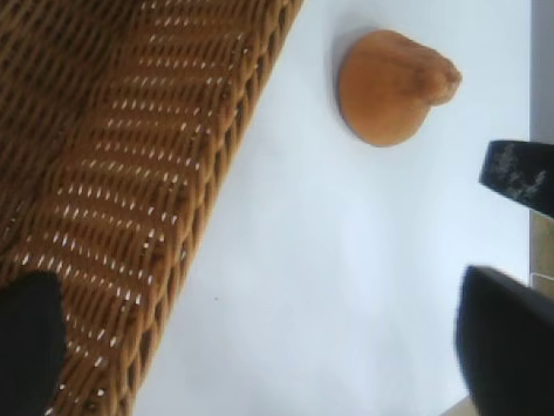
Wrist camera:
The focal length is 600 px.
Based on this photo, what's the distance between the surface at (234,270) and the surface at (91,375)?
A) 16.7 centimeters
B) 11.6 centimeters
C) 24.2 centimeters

A

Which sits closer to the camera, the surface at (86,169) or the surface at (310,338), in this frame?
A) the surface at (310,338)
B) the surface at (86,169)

B

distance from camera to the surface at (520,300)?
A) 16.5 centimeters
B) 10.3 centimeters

B

